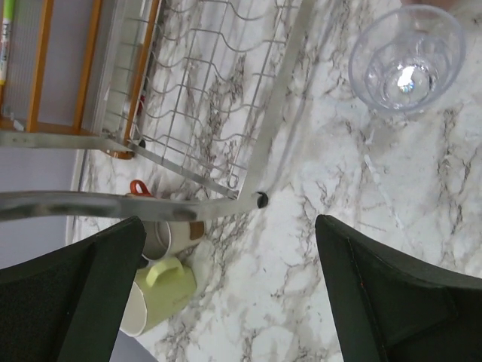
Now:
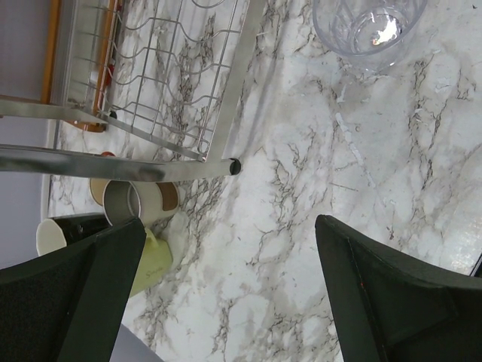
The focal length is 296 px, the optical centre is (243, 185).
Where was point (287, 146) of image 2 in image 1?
[315, 184]
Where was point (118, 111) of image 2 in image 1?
[148, 141]
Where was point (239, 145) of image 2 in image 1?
[267, 180]
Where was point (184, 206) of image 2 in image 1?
[210, 235]
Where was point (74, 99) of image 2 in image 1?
[108, 129]
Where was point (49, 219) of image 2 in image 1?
hidden
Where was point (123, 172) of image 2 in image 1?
[164, 213]
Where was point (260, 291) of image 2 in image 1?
[285, 323]
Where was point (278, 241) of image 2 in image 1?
[304, 275]
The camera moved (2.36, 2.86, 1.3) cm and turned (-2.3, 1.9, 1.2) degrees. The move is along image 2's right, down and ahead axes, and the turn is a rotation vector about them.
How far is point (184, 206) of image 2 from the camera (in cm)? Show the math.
Match in image 1: (210, 235)
Lens distortion: small
Without the rotation = (210, 235) rotated by (2.3, -1.9, -1.2) degrees = (201, 224)
Parallax in y = 224 - 206 = 18 px
Pixels from centre = 224 - 185 = 39 px
Depth = (focal length * move down - pixels from centre * move ahead) / parallax = (296 * 2.86 - 39 * 1.3) / 18 = (846.56 - 50.7) / 18 = 795.86 / 18 = 44.2 cm
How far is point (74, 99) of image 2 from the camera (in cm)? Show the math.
Match in image 1: (108, 129)
Lens distortion: small
Without the rotation = (108, 129) rotated by (2.3, -1.9, -1.2) degrees = (93, 119)
Parallax in y = 119 - 99 = 20 px
Pixels from centre = 119 - 185 = -66 px
Depth = (focal length * move down - pixels from centre * move ahead) / parallax = (296 * 2.86 - (-66) * 1.3) / 20 = (846.56 - (-85.8)) / 20 = 932.36 / 20 = 46.6 cm
